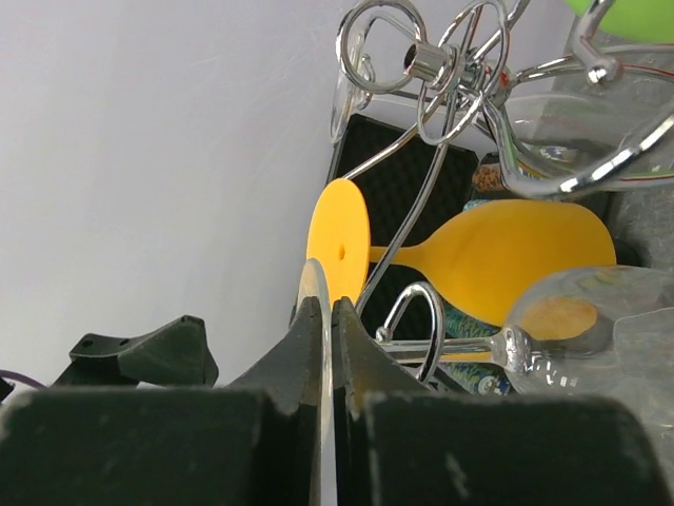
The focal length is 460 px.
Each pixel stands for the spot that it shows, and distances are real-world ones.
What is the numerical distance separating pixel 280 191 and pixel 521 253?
1.458 feet

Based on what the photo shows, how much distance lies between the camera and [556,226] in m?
0.274

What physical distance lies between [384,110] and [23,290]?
555 mm

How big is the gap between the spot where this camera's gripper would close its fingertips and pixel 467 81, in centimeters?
9.9

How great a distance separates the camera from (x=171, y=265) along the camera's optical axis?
0.644 metres

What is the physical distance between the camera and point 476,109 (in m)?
0.164

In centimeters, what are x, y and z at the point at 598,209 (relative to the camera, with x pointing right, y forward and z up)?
(27.7, 48.1, 4.6)

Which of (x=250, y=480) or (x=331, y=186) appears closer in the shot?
(x=250, y=480)

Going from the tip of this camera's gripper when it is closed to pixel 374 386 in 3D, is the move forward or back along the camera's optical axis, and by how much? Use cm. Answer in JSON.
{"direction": "back", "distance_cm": 7.0}

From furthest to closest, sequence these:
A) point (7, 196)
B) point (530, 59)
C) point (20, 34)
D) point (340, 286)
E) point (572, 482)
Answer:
1. point (530, 59)
2. point (7, 196)
3. point (20, 34)
4. point (340, 286)
5. point (572, 482)

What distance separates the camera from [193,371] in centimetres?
28.2

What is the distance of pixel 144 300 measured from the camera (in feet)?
2.122

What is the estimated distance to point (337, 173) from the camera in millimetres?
623

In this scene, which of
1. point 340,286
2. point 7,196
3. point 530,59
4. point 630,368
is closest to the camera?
point 630,368

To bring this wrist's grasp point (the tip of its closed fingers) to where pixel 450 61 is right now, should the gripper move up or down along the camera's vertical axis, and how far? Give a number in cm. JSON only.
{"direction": "up", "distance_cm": 8.8}

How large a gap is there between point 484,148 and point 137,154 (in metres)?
0.490

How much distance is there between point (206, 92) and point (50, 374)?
454 millimetres

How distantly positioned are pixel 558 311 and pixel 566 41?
2.131ft

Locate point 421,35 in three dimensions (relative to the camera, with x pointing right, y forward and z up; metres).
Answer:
(0.031, 0.166, 0.079)

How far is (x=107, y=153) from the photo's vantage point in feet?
1.957

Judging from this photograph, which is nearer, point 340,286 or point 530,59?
point 340,286

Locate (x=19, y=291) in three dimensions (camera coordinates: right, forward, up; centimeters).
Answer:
(-43.1, 60.9, -5.2)

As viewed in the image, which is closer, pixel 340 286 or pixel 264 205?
pixel 340 286

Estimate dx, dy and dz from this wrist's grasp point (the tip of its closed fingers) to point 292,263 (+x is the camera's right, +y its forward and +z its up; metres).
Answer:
(-0.064, 0.532, 0.002)

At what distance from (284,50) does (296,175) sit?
6.65 inches

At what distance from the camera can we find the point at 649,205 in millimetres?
446

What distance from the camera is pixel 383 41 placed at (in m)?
0.641
